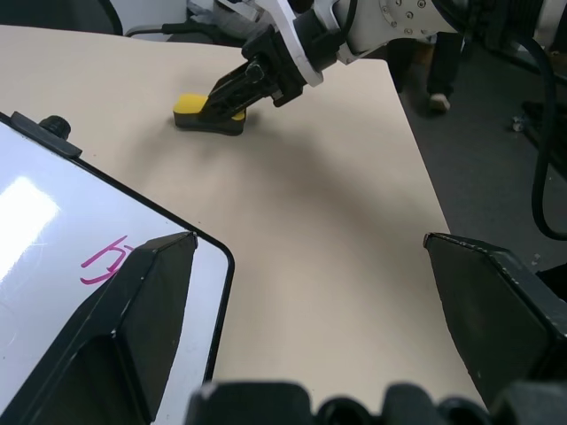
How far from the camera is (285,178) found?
0.331m

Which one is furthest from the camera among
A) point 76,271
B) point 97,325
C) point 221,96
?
point 221,96

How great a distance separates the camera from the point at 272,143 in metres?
0.368

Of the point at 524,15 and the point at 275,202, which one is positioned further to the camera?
the point at 275,202

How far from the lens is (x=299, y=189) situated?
32.2cm

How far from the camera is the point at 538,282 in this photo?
0.221 feet

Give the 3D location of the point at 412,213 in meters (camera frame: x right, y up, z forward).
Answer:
(0.113, 0.002, 0.305)

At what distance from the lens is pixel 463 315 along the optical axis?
3.24 inches

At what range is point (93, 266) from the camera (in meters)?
0.179

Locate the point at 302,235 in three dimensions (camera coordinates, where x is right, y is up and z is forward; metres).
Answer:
(0.016, -0.016, 0.282)

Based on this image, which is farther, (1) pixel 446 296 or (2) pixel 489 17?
(2) pixel 489 17

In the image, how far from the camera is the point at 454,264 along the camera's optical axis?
8.8cm

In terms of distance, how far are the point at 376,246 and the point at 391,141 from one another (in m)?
0.157

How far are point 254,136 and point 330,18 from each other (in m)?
0.143

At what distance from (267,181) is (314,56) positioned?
0.116 meters

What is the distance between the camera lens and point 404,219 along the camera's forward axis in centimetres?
30.1

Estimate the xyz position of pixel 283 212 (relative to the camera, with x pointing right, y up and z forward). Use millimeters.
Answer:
(1, 3, 300)

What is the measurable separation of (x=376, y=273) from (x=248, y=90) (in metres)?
0.197

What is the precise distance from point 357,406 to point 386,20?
279 mm

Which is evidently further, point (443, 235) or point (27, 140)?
point (27, 140)

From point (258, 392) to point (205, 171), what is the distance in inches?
11.84

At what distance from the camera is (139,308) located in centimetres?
6.5

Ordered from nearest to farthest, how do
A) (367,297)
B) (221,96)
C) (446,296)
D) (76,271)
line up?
(446,296) → (76,271) → (367,297) → (221,96)
